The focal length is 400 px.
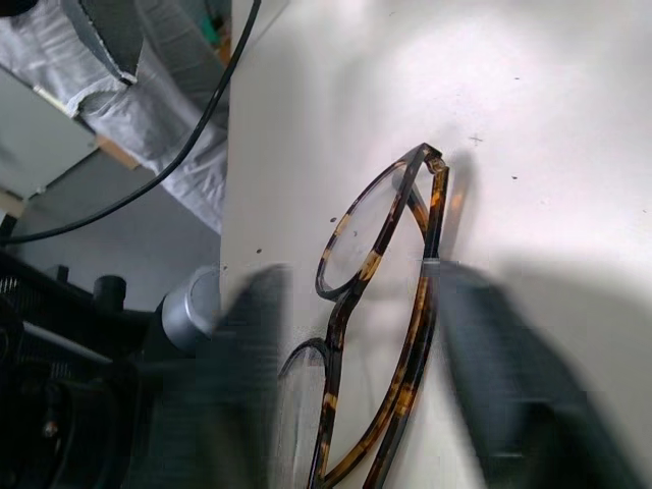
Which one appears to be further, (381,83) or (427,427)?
(381,83)

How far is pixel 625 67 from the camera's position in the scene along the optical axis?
0.13 m

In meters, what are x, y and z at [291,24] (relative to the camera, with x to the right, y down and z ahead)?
(-0.020, -0.147, 0.267)

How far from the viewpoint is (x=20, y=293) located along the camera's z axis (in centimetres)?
41.5

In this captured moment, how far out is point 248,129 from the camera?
0.24 m

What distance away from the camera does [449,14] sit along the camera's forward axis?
186mm

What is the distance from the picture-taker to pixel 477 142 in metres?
0.14

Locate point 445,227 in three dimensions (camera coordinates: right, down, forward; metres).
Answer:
(0.042, -0.006, 0.137)

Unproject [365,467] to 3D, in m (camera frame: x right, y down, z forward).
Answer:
(0.013, 0.065, 0.116)

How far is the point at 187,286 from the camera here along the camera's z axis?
13.70 inches

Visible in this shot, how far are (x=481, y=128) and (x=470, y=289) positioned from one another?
7.8 centimetres

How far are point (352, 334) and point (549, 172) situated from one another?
82mm

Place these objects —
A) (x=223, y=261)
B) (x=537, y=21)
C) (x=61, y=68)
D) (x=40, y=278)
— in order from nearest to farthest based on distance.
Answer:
1. (x=537, y=21)
2. (x=223, y=261)
3. (x=40, y=278)
4. (x=61, y=68)

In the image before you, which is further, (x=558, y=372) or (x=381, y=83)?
(x=381, y=83)

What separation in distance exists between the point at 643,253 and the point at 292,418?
0.11m

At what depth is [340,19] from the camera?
23.6 centimetres

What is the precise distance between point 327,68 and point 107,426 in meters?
0.24

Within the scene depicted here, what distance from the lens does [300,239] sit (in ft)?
0.56

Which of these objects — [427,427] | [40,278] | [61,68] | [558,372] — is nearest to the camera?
[558,372]

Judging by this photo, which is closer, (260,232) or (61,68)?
(260,232)

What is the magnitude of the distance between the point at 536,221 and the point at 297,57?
0.18 m

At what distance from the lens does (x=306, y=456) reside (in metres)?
0.13

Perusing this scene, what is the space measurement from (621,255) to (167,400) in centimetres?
11.5
